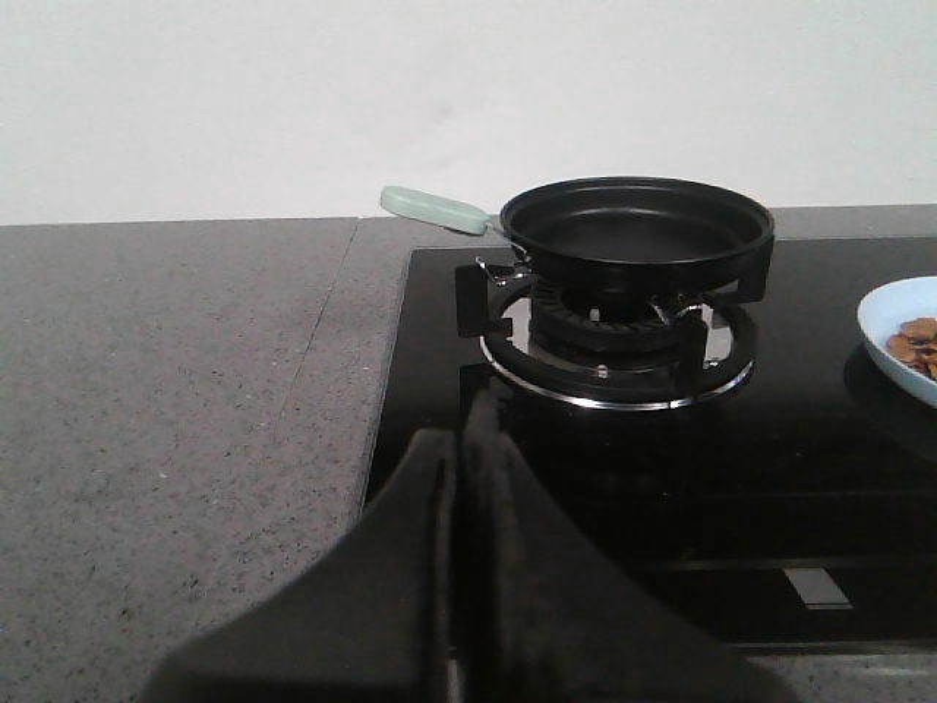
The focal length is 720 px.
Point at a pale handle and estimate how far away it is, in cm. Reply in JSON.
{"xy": [434, 208], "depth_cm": 40.0}
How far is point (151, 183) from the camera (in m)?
0.713
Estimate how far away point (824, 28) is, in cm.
64.8
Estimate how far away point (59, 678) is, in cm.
27.3
